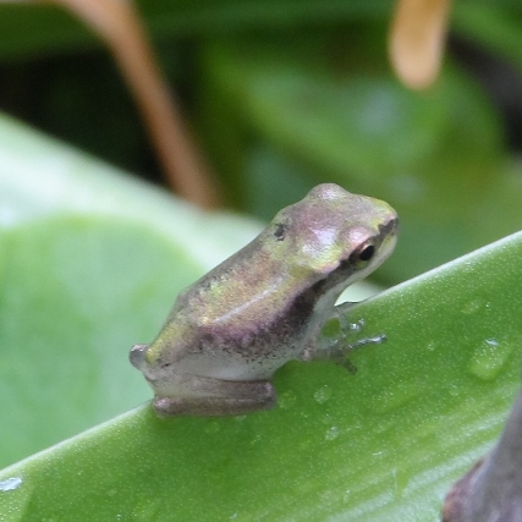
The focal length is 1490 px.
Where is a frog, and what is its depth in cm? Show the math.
Position in the image: (269, 307)
Opposite edges: (154, 410), (386, 204)
Apparent size = √((386 − 154)² + (410 − 204)²) = 310 px
Physical size ≈ 2.1 cm
Distance = focal length × physical size / apparent size = 1490 × 2.1 / 310 = 10.1 cm
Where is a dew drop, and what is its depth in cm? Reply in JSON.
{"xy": [1, 504], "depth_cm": 8.2}
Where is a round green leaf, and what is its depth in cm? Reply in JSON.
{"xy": [66, 330], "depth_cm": 11.4}
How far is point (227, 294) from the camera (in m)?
0.103
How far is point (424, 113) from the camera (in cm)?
15.0
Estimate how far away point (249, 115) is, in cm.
15.0
